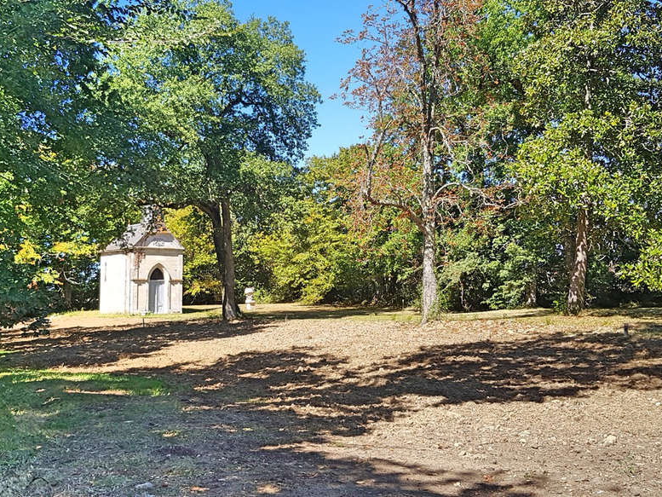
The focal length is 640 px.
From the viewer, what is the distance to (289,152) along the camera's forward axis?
886 inches

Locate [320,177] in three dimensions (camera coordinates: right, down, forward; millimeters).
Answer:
(-474, -3060, 27683)

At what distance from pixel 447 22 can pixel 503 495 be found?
1270 cm

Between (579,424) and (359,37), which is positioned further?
(359,37)

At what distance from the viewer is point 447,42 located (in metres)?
15.5

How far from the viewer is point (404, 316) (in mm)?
21705

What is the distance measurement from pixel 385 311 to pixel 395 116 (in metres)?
13.2

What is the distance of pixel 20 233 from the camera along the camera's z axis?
21.0ft

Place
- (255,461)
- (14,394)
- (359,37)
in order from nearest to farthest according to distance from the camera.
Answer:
(255,461)
(14,394)
(359,37)

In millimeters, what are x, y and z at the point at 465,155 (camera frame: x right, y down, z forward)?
(3244, -2263, 15956)

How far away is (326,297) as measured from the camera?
38.5 meters

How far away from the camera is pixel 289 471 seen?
199 inches

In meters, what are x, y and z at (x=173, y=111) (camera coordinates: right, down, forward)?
(-4.03, -3.51, 15.98)

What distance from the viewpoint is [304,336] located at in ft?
52.8

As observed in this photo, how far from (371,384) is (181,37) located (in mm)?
6031

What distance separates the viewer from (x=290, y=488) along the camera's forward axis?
457 centimetres

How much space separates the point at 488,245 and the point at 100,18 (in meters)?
19.5

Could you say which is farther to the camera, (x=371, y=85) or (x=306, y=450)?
(x=371, y=85)

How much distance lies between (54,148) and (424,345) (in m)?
8.22

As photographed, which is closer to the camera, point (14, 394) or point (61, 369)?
point (14, 394)

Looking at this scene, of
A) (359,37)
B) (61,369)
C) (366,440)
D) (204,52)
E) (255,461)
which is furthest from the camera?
(204,52)

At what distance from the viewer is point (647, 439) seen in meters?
6.44

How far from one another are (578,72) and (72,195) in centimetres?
1289
